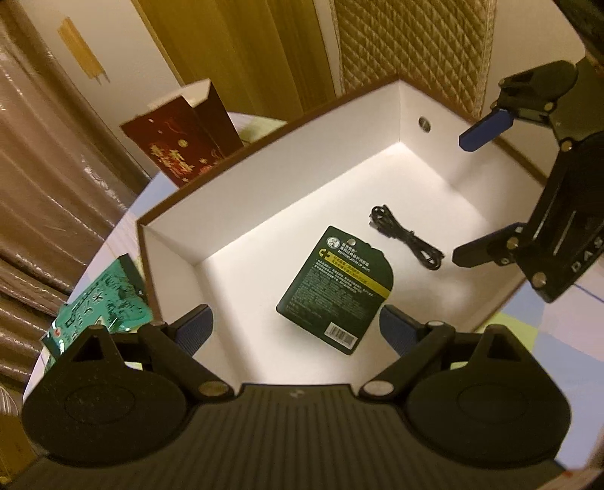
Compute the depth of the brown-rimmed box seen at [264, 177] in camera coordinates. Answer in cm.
30.4 centimeters

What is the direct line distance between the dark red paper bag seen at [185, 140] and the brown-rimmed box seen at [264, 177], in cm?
12.0 centimeters

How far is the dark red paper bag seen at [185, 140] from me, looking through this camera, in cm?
31.9 centimeters

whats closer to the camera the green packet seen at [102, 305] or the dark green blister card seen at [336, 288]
the dark green blister card

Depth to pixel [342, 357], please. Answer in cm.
25.9 centimeters

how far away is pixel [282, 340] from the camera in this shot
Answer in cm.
28.3 centimeters

